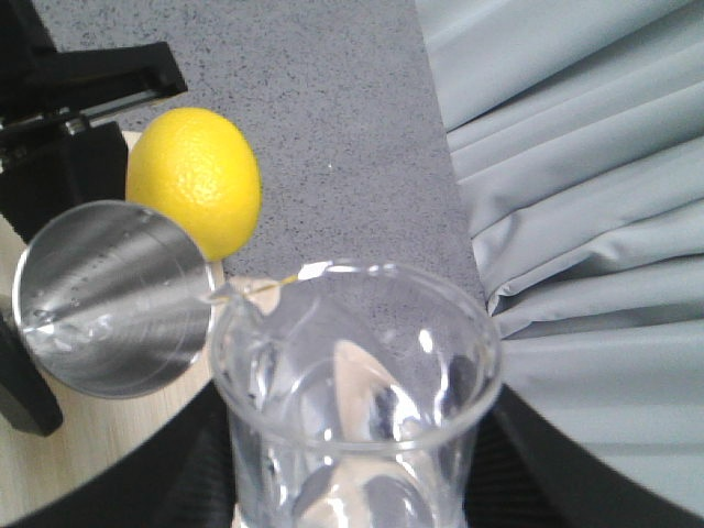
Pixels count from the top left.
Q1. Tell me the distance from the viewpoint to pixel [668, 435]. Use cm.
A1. Around 48.9 centimeters.

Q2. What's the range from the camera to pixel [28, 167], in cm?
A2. Around 14.5 centimeters.

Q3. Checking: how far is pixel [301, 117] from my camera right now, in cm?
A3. Around 42.5 centimeters.

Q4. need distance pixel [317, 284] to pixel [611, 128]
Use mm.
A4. Around 438 millimeters.

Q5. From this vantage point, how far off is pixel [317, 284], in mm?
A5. Around 105 millimeters.

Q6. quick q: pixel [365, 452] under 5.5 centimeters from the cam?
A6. No.

